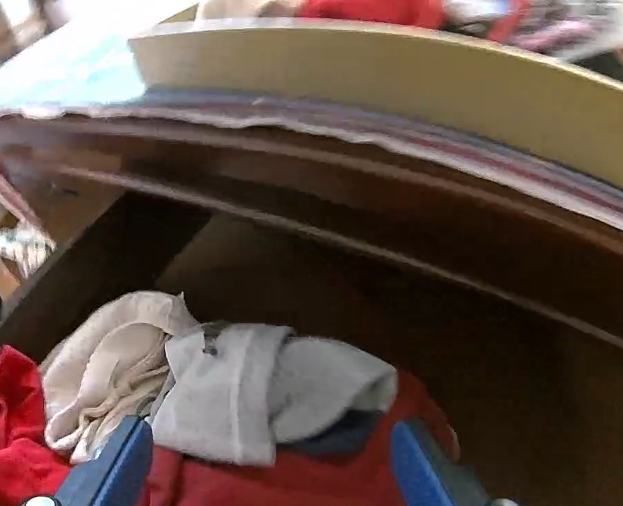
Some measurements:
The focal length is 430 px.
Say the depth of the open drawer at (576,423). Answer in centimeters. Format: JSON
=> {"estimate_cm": 19.5}
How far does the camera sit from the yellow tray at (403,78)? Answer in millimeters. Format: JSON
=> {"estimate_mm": 119}
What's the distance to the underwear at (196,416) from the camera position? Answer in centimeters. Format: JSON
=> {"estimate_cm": 16.8}
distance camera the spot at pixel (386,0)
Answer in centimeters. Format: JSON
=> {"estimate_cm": 14.1}
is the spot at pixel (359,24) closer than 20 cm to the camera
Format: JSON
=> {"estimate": true}
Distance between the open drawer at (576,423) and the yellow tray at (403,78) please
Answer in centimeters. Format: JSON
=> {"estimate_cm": 20.6}
